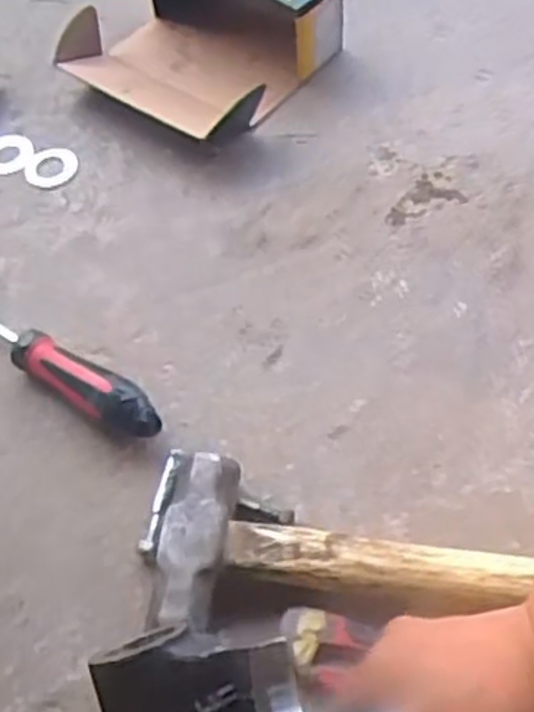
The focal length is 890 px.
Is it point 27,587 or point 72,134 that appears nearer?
point 27,587

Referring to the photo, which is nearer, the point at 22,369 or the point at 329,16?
the point at 22,369

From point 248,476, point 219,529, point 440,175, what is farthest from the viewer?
point 440,175

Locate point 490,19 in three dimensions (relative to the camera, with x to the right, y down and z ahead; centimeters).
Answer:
(20.4, -30.6, 77.8)

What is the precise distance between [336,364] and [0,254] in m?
0.262

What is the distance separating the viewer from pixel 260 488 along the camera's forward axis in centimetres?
55.6

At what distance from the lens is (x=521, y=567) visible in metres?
0.486

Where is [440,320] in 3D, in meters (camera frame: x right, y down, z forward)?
(0.121, -0.025, 0.613)

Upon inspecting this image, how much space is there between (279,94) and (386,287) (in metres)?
0.207

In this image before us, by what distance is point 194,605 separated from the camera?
48.5 centimetres

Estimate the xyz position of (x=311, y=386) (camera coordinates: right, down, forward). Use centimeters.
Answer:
(3.0, 2.0, 59.1)

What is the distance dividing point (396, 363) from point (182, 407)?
0.477ft

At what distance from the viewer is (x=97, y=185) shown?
687mm

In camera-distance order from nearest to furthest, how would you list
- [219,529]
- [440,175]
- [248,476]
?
1. [219,529]
2. [248,476]
3. [440,175]

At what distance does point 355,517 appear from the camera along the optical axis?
21.34 inches

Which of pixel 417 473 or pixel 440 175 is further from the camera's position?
pixel 440 175

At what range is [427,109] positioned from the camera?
71.0cm

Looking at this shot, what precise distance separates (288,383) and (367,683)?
217 millimetres

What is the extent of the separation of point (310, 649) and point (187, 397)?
18.1 centimetres

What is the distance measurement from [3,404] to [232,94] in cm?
31.6

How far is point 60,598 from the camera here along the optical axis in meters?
0.534

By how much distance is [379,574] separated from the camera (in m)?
0.492

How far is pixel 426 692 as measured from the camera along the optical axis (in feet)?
1.332
